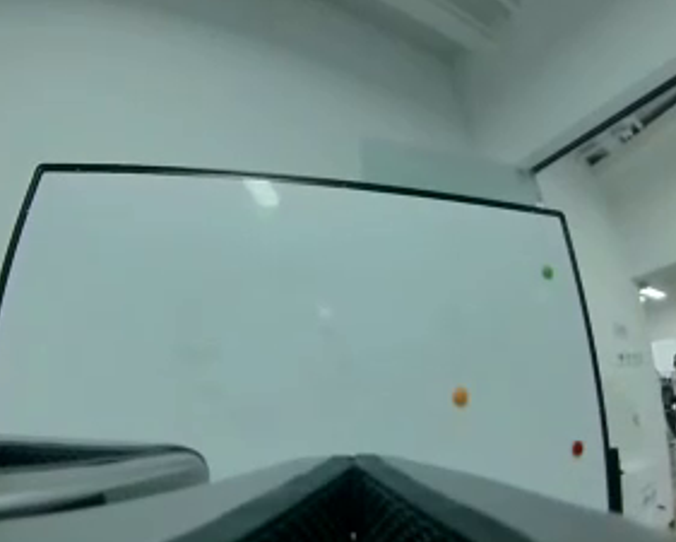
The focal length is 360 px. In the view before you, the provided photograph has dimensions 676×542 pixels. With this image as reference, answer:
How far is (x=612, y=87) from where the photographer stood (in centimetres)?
120.8

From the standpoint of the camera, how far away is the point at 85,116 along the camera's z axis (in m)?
1.029

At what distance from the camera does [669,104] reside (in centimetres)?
214.0

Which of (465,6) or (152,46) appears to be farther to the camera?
(465,6)

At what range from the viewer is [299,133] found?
1.415 meters

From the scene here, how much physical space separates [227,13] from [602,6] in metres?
1.757

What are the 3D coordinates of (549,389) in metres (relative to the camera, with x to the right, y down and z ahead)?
(0.416, 0.235, 0.633)

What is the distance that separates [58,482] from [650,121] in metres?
3.767

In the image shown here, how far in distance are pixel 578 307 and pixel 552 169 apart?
221.1 centimetres

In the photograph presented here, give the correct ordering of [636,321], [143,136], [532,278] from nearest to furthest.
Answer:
[532,278]
[143,136]
[636,321]

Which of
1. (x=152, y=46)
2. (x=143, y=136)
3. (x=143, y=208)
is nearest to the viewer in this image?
(x=143, y=208)

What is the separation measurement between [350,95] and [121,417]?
1.599m

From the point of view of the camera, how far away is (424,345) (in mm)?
618

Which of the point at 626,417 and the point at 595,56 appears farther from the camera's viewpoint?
the point at 626,417

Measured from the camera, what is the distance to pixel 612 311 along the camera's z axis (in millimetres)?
2148

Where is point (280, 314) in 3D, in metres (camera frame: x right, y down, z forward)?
(-0.095, 0.071, 0.590)

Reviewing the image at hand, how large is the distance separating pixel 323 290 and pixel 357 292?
5.9 cm

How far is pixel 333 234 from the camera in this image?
0.659 metres

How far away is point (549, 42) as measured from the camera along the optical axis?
1494 millimetres

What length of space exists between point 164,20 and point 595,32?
1919 mm

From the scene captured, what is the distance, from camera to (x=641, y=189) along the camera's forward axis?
2434 millimetres

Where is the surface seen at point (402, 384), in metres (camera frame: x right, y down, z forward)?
(0.108, 0.190, 0.587)
